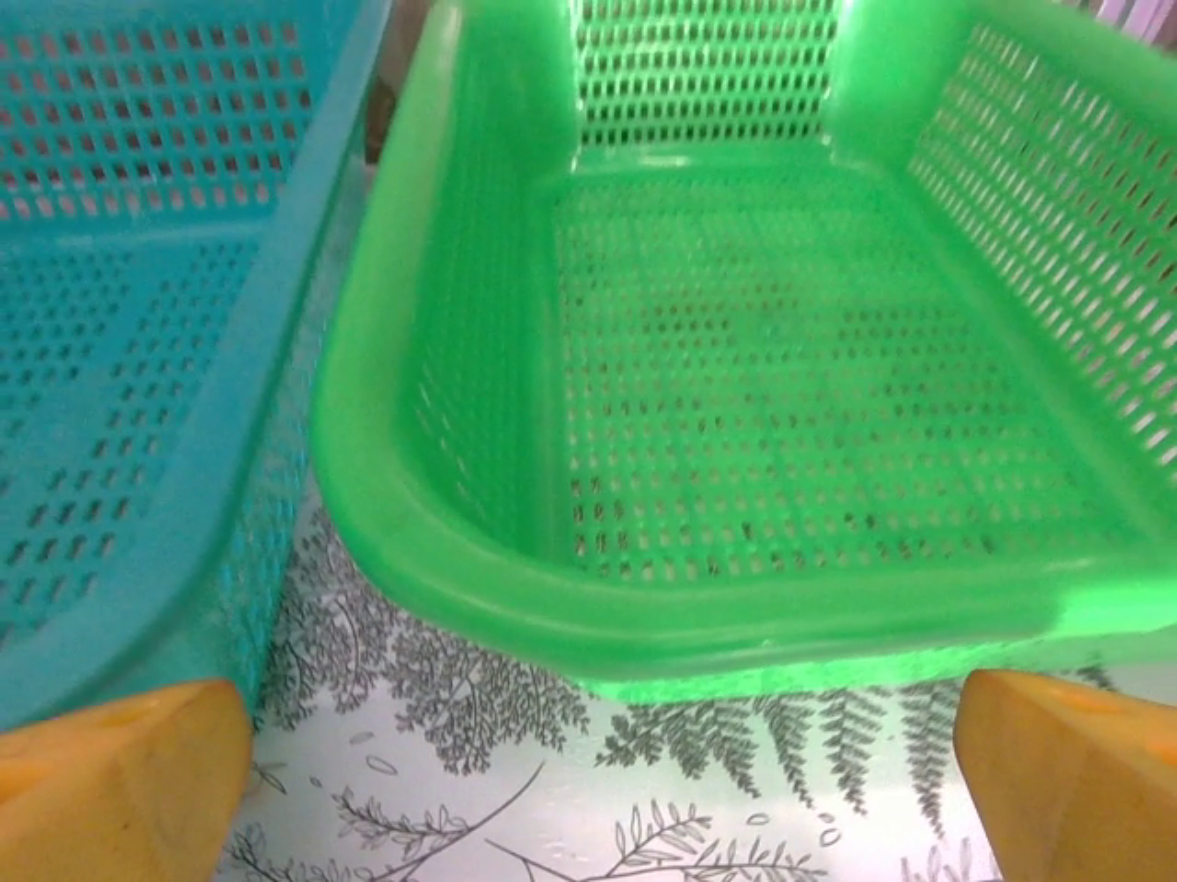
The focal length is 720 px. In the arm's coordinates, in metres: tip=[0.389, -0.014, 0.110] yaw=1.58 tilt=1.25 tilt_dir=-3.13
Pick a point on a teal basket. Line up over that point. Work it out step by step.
Teal basket: at (181, 146)
Going straight down, the gripper lands: below the image
Error right in the image ≈ -0.201 m
Error up in the image ≈ 0.311 m
Image right, in the arm's axes = (cos(yaw), sin(yaw)) = (cos(1.58), sin(1.58)) = (-0.009, 1.000)
Image up, in the arm's axes = (-sin(yaw), cos(yaw)) = (-1.000, -0.009)
Move = error right × image right + error up × image up = -0.201 × (-0.009, 1.000) + 0.311 × (-1.000, -0.009) = (-0.309, -0.204) m
Goal = tip + move = (0.389, -0.014) + (-0.309, -0.204) = (0.080, -0.218) m
Length of the move = √((-0.309)² + (-0.204)²) = 0.370 m
Lined up already (within 0.02 m)? 0.370 ≥ 0.02, so no
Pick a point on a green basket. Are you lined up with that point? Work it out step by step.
Green basket: at (749, 366)
Going straight down, the gripper lands: below the image
Error right in the image ≈ 0.059 m
Error up in the image ≈ 0.181 m
Image right, in the arm's axes = (cos(yaw), sin(yaw)) = (cos(1.58), sin(1.58)) = (-0.009, 1.000)
Image up, in the arm's axes = (-sin(yaw), cos(yaw)) = (-1.000, -0.009)
Move = error right × image right + error up × image up = 0.059 × (-0.009, 1.000) + 0.181 × (-1.000, -0.009) = (-0.182, 0.057) m
Goal = tip + move = (0.389, -0.014) + (-0.182, 0.057) = (0.207, 0.043) m
Length of the move = √((-0.182)² + 0.057²) = 0.191 m
Lined up (within 0.02 m)? 0.191 ≥ 0.02, so no
